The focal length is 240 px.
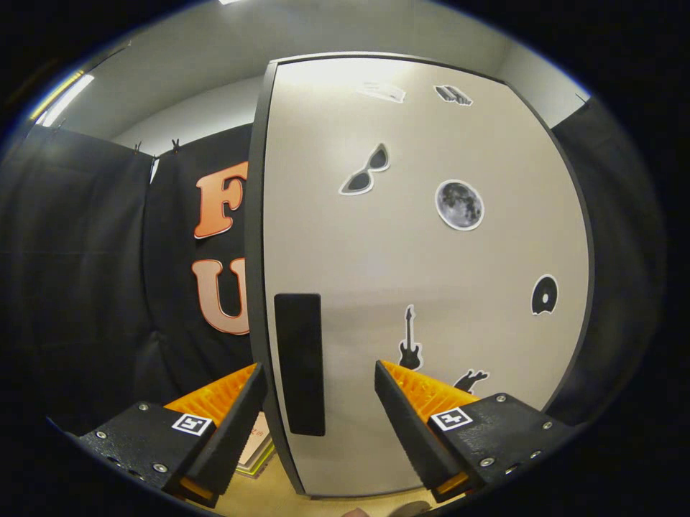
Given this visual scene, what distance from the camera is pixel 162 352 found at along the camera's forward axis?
646 millimetres

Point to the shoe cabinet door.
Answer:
(418, 273)

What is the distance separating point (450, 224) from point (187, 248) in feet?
2.776

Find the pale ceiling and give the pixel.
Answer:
(224, 64)

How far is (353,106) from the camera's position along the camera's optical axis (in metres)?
0.178

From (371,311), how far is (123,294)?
0.942 metres

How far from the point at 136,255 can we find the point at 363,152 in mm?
977

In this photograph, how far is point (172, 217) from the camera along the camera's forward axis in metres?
0.730

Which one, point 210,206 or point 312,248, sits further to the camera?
point 210,206

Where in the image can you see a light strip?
[68,100]

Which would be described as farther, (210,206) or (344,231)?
(210,206)

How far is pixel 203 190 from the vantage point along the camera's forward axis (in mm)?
731

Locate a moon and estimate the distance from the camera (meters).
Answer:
[459,205], 0.163 meters

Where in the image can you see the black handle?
(299, 363)

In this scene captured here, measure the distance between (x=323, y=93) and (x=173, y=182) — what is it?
0.915 meters

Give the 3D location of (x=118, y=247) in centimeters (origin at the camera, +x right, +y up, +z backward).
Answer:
(-85.9, 6.4, -58.6)

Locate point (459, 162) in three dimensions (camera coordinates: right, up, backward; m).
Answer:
(0.098, 0.091, -0.165)

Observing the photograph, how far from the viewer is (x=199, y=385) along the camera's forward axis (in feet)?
2.202

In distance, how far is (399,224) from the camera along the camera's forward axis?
16.5cm

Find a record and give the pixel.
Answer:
[544, 294]

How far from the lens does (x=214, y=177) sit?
731mm

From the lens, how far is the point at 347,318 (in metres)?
0.164
